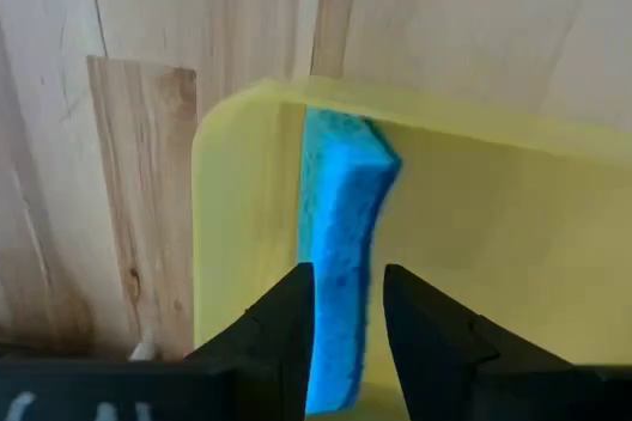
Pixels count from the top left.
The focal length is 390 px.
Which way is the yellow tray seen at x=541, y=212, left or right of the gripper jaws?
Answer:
right
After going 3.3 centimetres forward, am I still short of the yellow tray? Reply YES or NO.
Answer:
YES
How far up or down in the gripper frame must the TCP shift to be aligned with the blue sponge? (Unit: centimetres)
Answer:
3.4 up
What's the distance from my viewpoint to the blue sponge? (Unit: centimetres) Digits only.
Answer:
9.7
